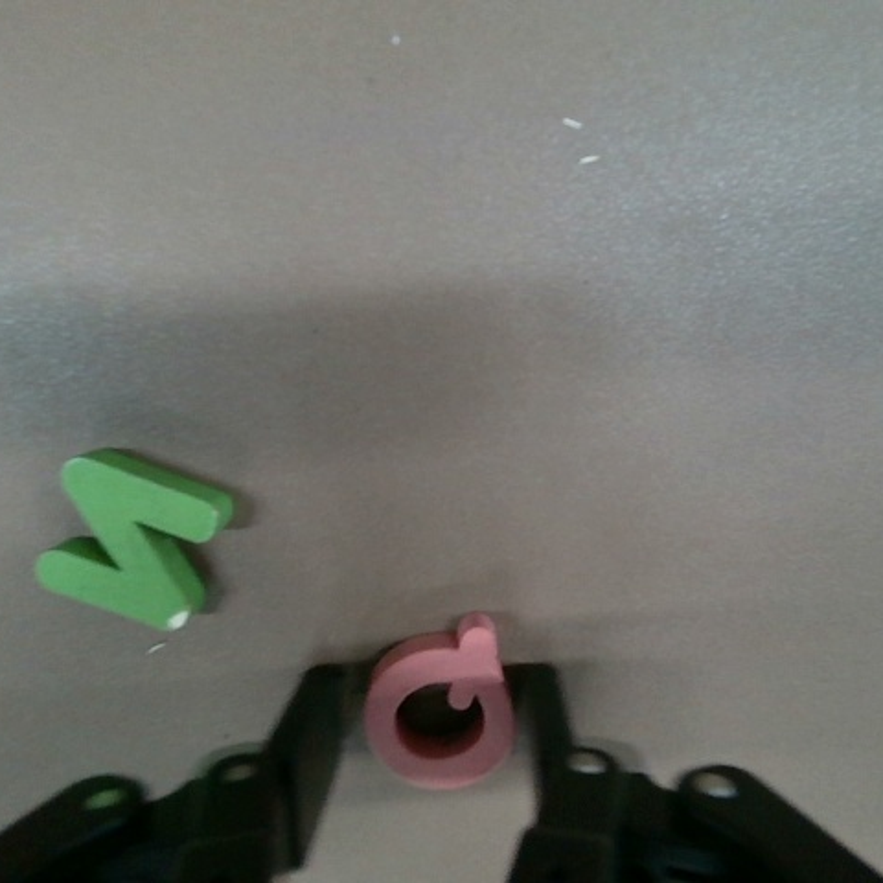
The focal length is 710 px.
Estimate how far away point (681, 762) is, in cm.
16.0
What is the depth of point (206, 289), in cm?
13.9
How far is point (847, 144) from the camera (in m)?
0.134
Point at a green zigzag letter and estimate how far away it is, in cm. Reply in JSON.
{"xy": [133, 571], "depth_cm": 14.4}
